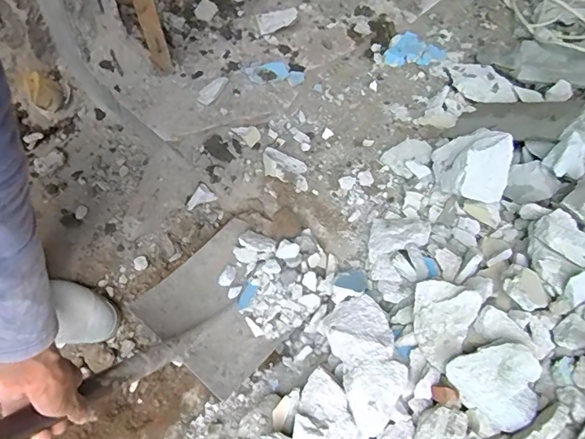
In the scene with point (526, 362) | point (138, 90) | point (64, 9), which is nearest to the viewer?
point (526, 362)

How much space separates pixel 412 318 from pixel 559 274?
0.243 m

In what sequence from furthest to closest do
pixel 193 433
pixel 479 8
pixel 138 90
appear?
1. pixel 479 8
2. pixel 138 90
3. pixel 193 433

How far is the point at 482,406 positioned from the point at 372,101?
0.726 m

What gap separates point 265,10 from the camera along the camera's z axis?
1205 millimetres

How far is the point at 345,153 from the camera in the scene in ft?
3.341

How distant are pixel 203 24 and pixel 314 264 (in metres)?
0.695

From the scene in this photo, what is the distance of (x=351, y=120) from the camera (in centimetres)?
108.5

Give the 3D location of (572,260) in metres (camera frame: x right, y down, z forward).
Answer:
(0.451, 0.066, 0.749)

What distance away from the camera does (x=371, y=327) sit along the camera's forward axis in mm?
743

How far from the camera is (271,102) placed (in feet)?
3.442

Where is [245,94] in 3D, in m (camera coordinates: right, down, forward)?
(-0.108, -0.283, 1.055)

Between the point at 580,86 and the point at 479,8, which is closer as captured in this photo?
the point at 580,86

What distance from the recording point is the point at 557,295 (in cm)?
74.4

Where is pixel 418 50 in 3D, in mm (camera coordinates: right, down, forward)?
(329, -438, 1207)

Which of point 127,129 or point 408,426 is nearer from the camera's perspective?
point 408,426

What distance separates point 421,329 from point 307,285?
0.212 metres

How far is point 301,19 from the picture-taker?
1.209 meters

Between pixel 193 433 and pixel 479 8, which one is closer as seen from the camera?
pixel 193 433

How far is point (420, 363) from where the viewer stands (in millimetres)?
728

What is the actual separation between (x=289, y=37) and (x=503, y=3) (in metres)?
0.693

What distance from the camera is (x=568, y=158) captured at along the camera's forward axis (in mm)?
819

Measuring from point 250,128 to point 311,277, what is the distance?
36.5 cm
